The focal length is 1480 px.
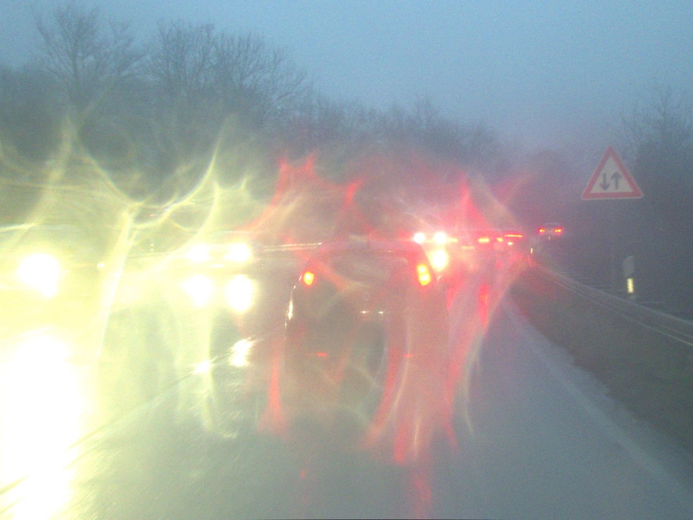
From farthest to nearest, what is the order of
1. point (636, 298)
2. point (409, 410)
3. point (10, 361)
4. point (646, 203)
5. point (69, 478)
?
point (10, 361), point (646, 203), point (636, 298), point (409, 410), point (69, 478)

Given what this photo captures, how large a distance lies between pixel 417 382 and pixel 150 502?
5725 millimetres

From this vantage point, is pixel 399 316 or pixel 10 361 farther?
pixel 10 361

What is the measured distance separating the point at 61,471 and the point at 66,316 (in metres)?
17.1

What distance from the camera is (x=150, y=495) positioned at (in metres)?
8.41

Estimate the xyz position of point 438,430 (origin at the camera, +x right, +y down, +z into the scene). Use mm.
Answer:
(852, 1556, 13662)

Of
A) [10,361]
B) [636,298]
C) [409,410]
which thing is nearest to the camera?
[409,410]

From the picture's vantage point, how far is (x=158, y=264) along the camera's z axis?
5211cm

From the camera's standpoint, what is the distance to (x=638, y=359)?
56.5ft

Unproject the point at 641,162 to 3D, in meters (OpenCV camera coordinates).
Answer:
(3.97, -1.31, 19.91)

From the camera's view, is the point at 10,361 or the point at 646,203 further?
the point at 10,361

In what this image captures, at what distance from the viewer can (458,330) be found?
13680mm

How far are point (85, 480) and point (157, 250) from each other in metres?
43.7

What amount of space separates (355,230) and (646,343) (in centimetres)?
540

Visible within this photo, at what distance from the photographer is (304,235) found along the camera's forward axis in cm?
1400

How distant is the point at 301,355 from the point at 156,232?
39013 mm

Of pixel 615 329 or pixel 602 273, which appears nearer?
pixel 615 329

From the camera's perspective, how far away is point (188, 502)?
8121 millimetres

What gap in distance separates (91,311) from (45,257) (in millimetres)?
1240

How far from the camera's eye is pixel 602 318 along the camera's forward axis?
59.4 feet

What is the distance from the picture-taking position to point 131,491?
28.5 ft

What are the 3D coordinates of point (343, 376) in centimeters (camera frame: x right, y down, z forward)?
(-3, 107, 1374)

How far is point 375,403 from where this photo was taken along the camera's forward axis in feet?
45.2
